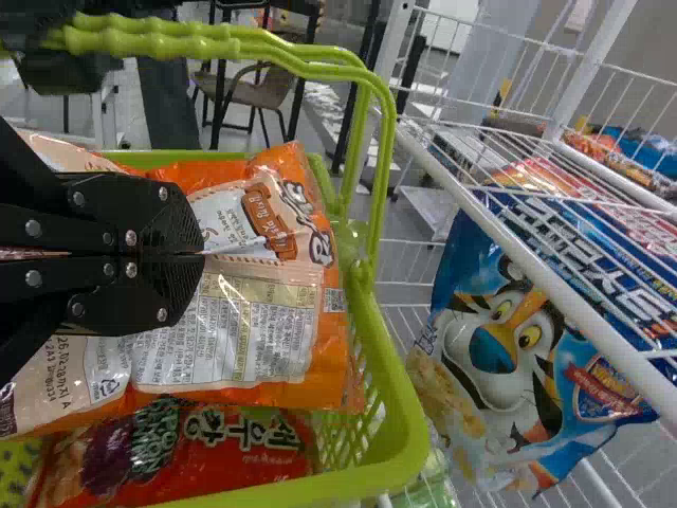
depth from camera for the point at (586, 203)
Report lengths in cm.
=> 40.6
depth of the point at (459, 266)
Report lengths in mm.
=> 455
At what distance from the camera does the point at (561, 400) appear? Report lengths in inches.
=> 13.6
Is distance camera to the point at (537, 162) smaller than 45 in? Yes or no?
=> Yes.
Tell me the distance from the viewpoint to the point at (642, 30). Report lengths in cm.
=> 164.7
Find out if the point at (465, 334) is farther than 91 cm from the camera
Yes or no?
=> No.
